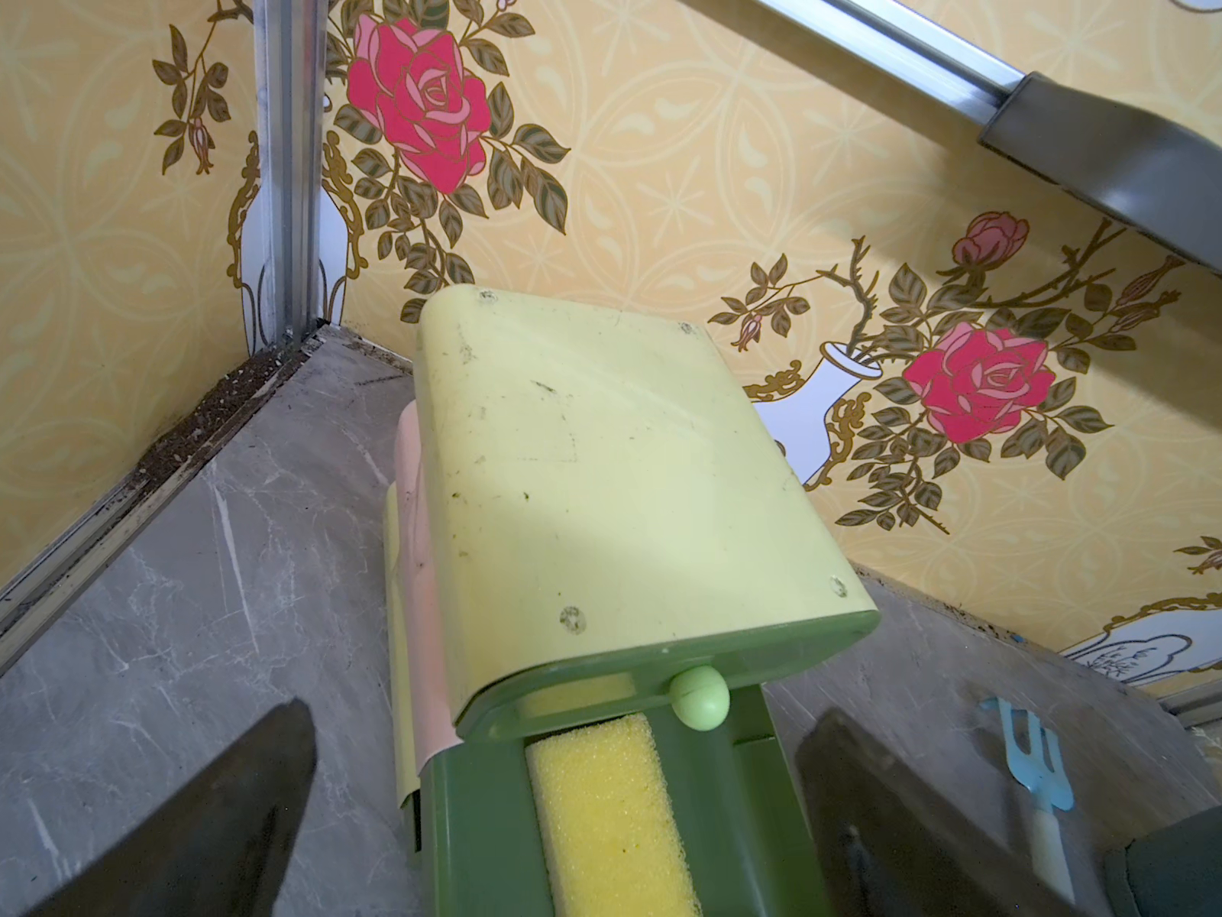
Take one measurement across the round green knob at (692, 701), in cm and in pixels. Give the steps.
Real span ≈ 2.4 cm
Edge pixels: (673, 708), (729, 690)
Span in the image = √((729 - 673)² + (708 - 690)²) = 59 px
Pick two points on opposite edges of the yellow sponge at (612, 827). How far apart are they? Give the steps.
Real span ≈ 6.5 cm
Edge pixels: (543, 845), (671, 813)
Span in the image = √((671 - 543)² + (845 - 813)²) = 132 px
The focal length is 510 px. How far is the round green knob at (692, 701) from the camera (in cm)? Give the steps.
Depth = focal length · real span / span in the image = 510 · 2.4 / 59 = 20.7 cm
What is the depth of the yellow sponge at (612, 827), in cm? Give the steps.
Depth = focal length · real span / span in the image = 510 · 6.5 / 132 = 25.1 cm
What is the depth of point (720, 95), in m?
0.386
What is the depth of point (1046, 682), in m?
0.595
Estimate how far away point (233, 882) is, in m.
0.077
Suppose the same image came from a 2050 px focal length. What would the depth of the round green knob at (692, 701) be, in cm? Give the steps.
Depth = focal length · real span / span in the image = 2050 · 2.4 / 59 = 83.4 cm
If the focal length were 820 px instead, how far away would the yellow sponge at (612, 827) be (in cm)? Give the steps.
Depth = focal length · real span / span in the image = 820 · 6.5 / 132 = 40.4 cm
